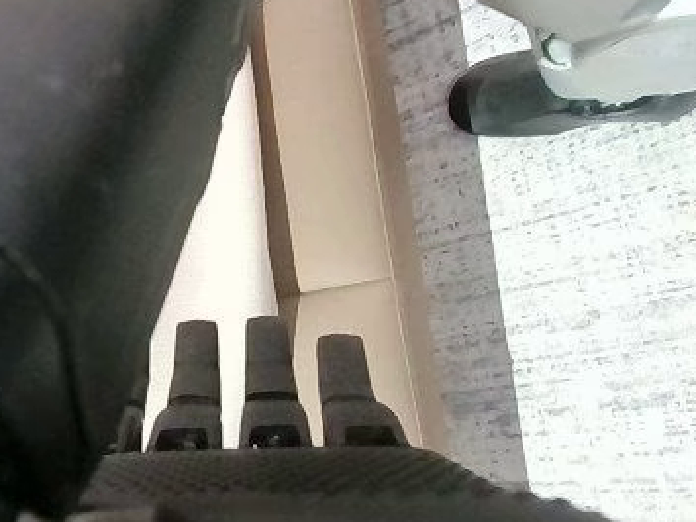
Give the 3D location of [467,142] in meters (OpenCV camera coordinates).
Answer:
(0.128, -0.135, 0.755)

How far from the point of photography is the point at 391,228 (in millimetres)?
523

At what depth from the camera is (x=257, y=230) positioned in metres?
0.44

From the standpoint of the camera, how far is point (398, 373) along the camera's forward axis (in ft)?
1.72

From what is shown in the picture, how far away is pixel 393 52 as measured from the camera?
0.77 meters

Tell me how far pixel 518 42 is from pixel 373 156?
0.30 meters

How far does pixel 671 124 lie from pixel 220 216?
0.50 m

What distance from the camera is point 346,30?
0.50 m

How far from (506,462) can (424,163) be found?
37.3 cm

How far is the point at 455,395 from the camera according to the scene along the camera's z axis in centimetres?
79.1

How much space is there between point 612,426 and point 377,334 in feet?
1.20

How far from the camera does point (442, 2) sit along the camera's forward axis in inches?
29.41

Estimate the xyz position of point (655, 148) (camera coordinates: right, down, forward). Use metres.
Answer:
(0.295, -0.110, 0.707)

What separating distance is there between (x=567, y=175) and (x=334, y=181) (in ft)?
1.07

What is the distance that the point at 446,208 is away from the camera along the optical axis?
770 mm

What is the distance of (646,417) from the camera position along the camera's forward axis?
2.414ft

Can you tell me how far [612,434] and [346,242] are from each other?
42.6 cm

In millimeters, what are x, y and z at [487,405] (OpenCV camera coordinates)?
(162, 175, 781)
